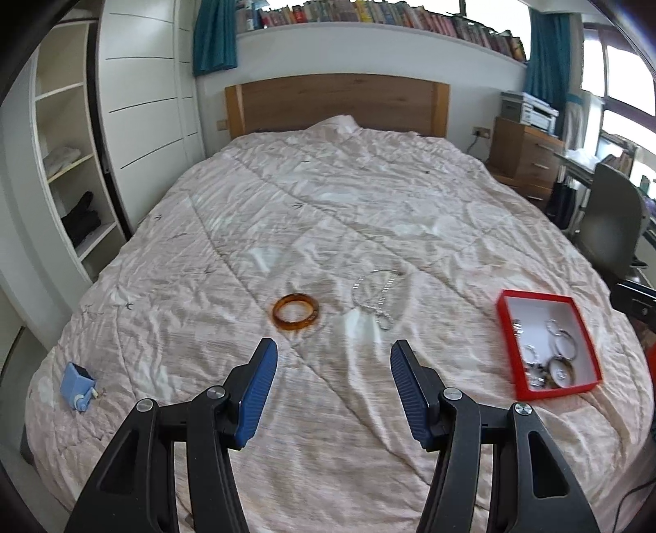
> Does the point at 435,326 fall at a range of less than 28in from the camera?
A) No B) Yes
B
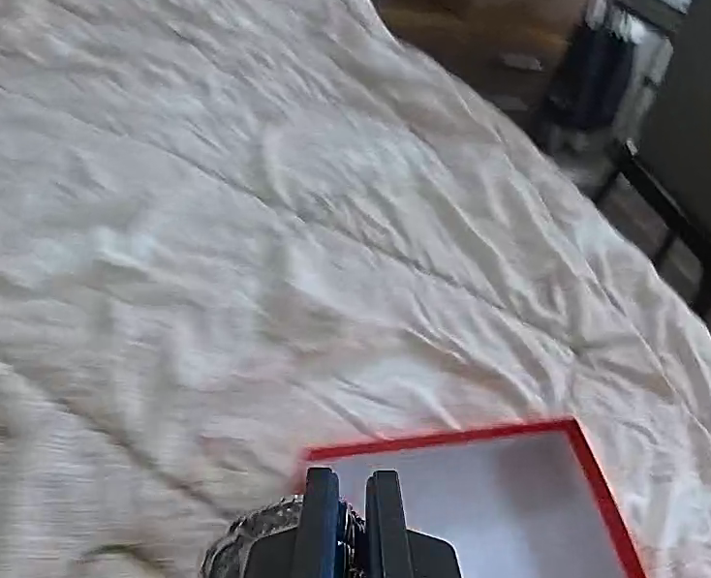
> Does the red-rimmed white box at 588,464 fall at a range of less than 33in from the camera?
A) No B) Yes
B
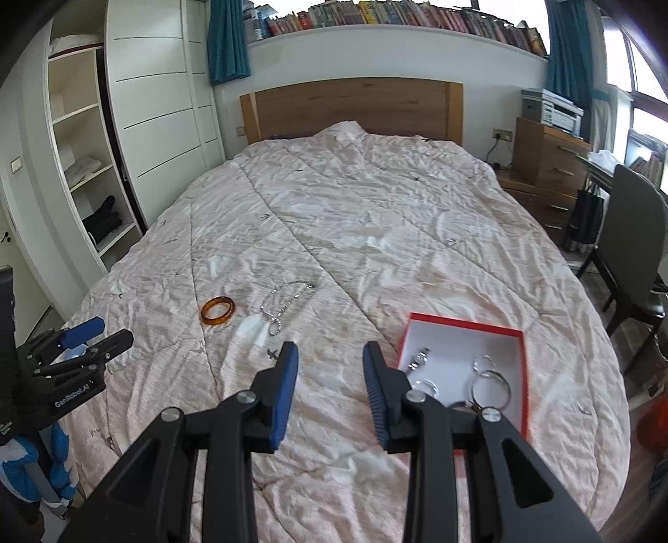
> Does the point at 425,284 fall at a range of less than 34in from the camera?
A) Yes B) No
A
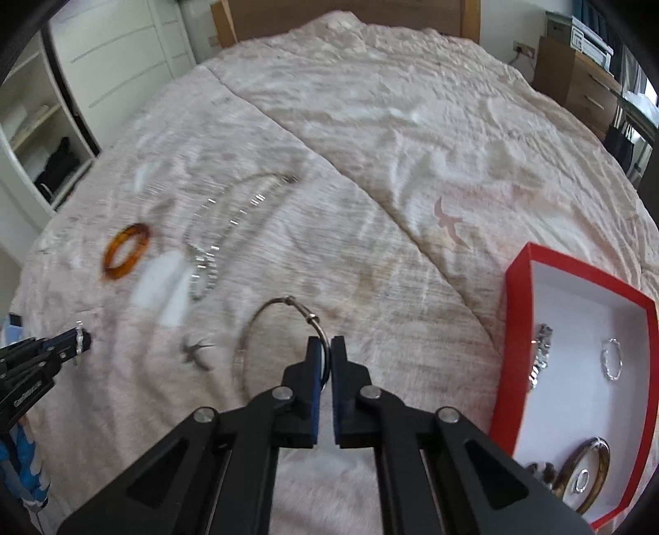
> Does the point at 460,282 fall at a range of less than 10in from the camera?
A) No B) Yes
B
